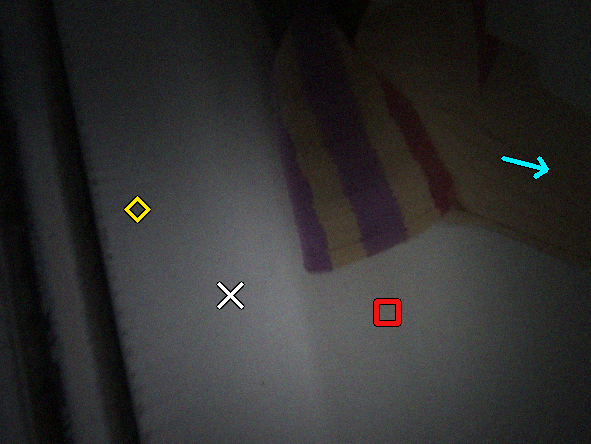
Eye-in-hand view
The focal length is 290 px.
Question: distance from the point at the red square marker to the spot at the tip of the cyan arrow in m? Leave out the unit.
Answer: 0.103

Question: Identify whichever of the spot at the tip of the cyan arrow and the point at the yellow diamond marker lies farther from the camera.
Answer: spot at the tip of the cyan arrow

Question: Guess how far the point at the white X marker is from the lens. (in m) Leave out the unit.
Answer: 0.102

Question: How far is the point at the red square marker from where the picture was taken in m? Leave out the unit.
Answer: 0.114

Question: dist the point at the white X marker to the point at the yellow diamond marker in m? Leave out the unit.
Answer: 0.041

